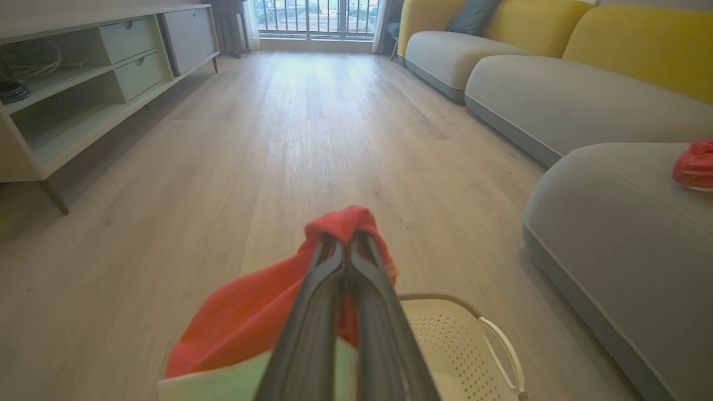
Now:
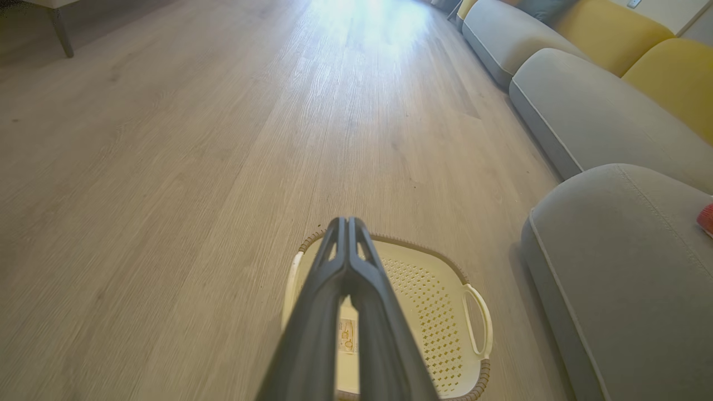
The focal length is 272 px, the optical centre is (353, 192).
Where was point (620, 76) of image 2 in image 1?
[560, 56]
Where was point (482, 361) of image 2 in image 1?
[519, 395]
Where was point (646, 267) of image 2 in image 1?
[641, 240]
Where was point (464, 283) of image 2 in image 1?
[477, 316]
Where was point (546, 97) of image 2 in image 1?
[500, 100]
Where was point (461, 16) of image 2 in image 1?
[401, 54]
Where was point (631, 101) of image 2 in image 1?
[575, 78]
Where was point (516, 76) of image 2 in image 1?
[467, 90]
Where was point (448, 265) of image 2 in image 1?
[456, 302]
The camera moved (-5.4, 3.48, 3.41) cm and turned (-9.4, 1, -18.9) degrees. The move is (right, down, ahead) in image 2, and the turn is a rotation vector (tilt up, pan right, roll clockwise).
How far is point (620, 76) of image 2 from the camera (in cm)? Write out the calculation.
In image 1: (560, 56)
Lens distortion: too large to triangulate
Depth ≈ 153.5 cm
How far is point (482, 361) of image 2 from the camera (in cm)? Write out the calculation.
In image 1: (519, 395)
Lens distortion: too large to triangulate
Depth ≈ 37.6 cm
